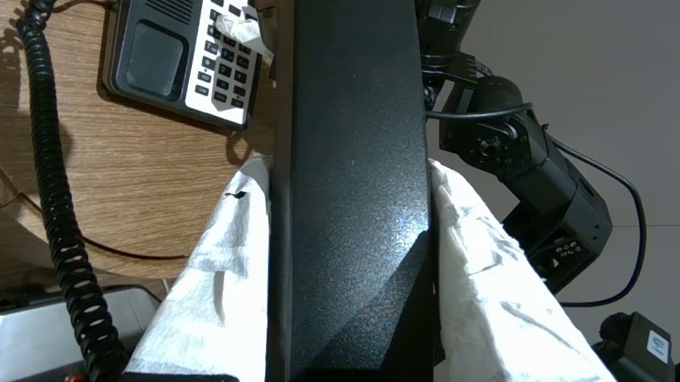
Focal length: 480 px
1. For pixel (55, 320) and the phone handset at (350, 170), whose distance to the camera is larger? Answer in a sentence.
That would be pixel (55, 320).
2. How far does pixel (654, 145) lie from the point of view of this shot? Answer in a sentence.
I'd estimate 0.758 m.
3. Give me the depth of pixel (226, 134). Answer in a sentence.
Pixel (226, 134) sits about 0.511 m away.
